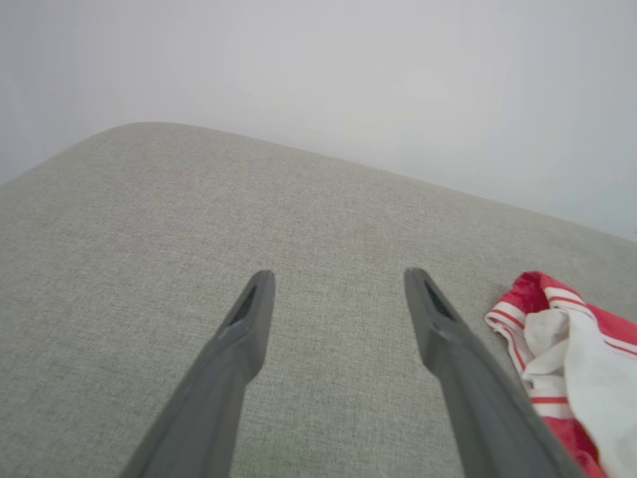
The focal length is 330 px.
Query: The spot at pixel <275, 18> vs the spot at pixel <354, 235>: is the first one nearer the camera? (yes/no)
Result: No
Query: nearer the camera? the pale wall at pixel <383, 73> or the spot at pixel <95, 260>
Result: spot at pixel <95, 260>
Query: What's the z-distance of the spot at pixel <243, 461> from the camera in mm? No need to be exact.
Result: 158
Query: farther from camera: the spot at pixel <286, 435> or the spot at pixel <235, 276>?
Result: spot at pixel <235, 276>
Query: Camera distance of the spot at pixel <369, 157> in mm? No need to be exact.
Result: 567
